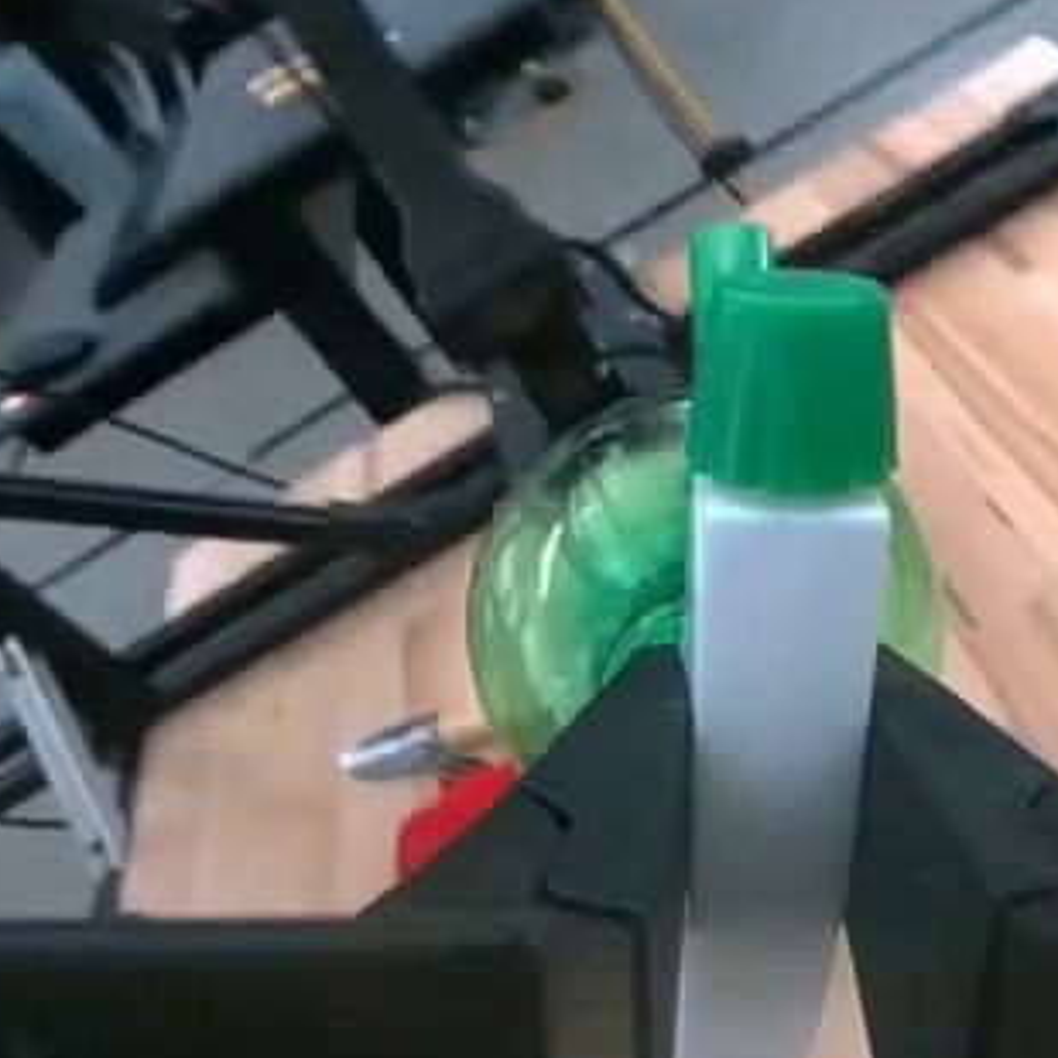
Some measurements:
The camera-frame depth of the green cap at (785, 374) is 8.2 cm.
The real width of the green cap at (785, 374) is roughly 1.5 cm.
